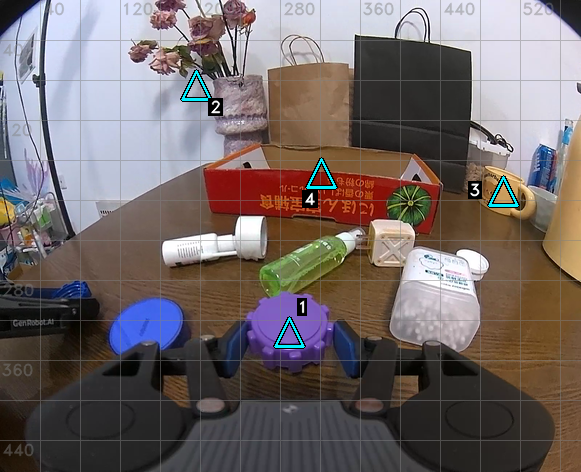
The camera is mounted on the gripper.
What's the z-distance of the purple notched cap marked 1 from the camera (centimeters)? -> 13.8 cm
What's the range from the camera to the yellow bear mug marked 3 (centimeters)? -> 38.9 cm
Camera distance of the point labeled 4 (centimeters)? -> 32.5 cm
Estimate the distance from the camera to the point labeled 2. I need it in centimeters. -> 65.7 cm
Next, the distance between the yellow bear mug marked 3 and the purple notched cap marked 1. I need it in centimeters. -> 51.2 cm
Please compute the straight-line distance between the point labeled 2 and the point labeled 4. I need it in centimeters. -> 63.4 cm
